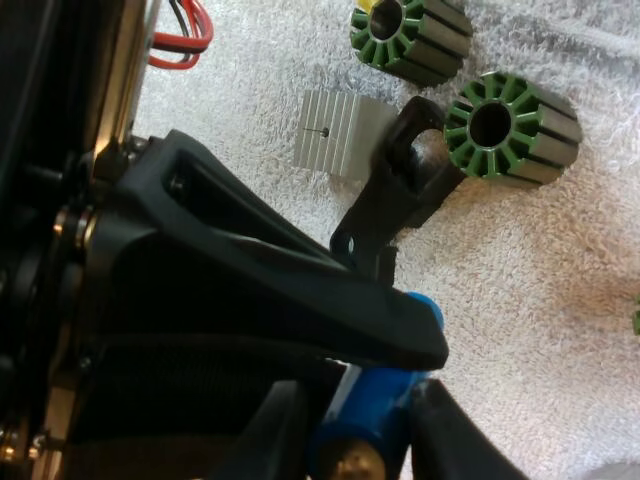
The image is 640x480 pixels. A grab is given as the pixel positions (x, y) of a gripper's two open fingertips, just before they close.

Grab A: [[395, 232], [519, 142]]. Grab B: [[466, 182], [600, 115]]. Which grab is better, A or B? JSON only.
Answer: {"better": "B", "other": "finger_hits_object"}

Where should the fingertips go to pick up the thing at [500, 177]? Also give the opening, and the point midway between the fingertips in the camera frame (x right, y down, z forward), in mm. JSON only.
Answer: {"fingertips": [[492, 208], [556, 61]], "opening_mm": 62, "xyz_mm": [79, -45, 248]}

